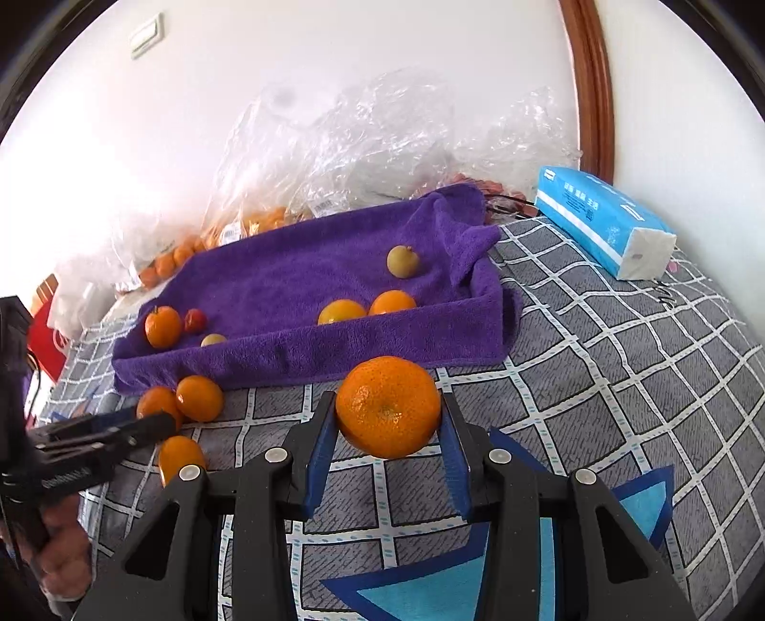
- Copying the photo's arrangement of the small red fruit at pixel (195, 322) and the blue-and-white tissue pack onto a shelf, which side would the blue-and-white tissue pack occupy, right or left?
- right
- If a detector's box for the blue-and-white tissue pack landed squarely on the yellowish fruit at pixel (402, 259), is the box displaced to the right or left of where it belongs?
- left
- When the small red fruit at pixel (195, 322) is pulled away from the yellowish fruit at pixel (402, 259), which side of the small red fruit at pixel (195, 322) goes first, right or left?
- left
- Hooking the purple towel at pixel (261, 290) and towing it rightward across the picture would take it which way, toward the centre or away from the centre?
- toward the centre
